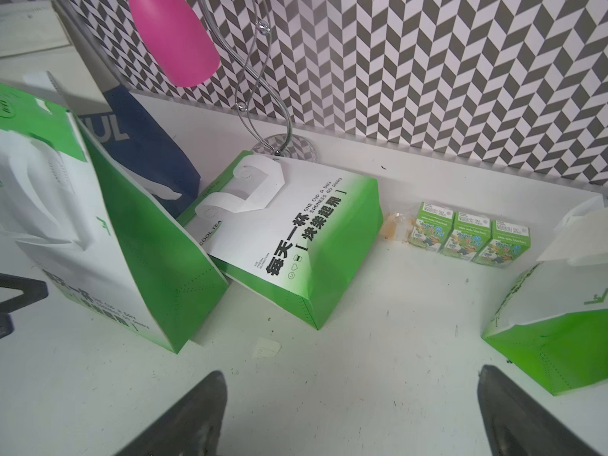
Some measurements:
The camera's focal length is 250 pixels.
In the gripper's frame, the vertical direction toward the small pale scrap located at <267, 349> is down.
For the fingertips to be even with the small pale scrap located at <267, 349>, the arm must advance 18.5cm.
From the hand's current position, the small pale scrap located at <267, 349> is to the left.
